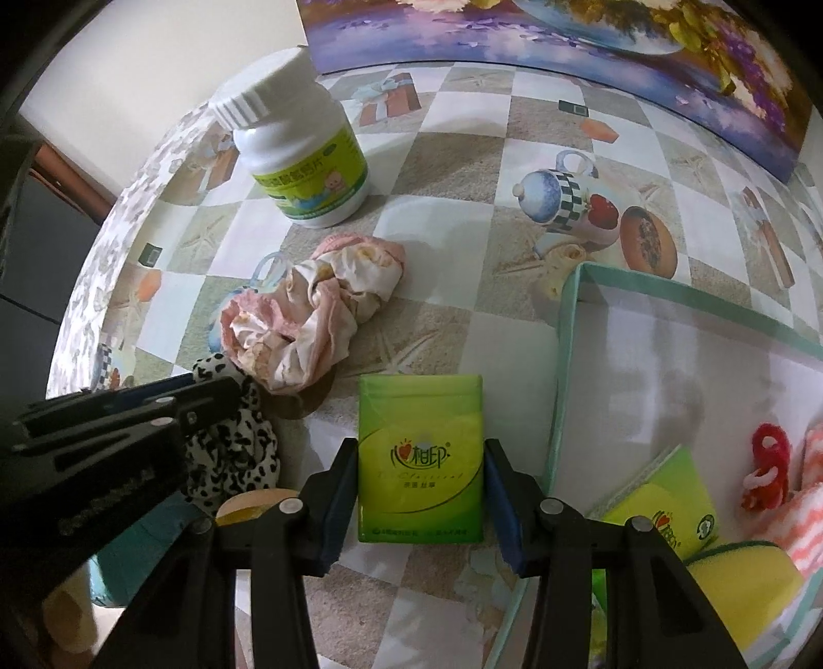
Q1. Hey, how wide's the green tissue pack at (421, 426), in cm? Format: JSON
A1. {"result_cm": 4.3}

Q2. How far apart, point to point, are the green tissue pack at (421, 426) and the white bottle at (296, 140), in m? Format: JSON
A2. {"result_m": 0.132}

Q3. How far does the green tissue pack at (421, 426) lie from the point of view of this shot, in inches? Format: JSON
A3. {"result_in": 4.3}

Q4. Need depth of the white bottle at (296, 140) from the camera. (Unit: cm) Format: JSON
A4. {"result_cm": 10.6}

